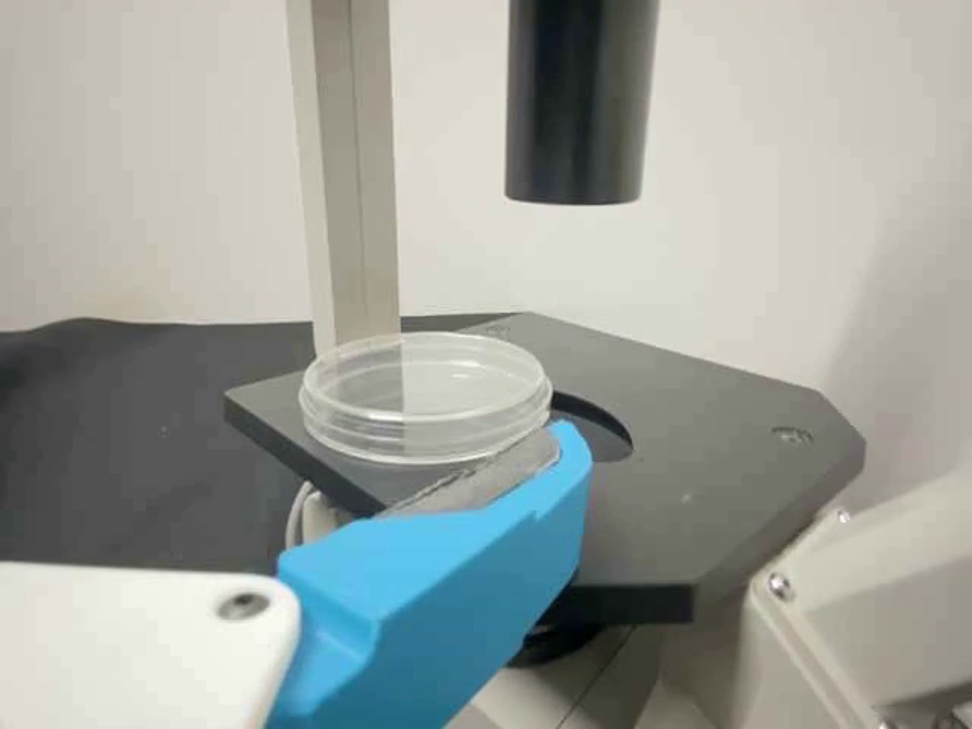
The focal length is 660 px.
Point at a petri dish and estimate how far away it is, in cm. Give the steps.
Location: (422, 398)
Opposite edges: (299, 398), (550, 398)
Apparent span = 550 − 299 = 251 px
True span ≈ 8.7 cm
Distance from the camera = focal length × true span / apparent span = 660 × 8.7 / 251 = 22.9 cm
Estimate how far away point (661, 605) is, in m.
0.153
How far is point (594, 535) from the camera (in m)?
0.168
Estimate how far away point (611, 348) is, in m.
0.311
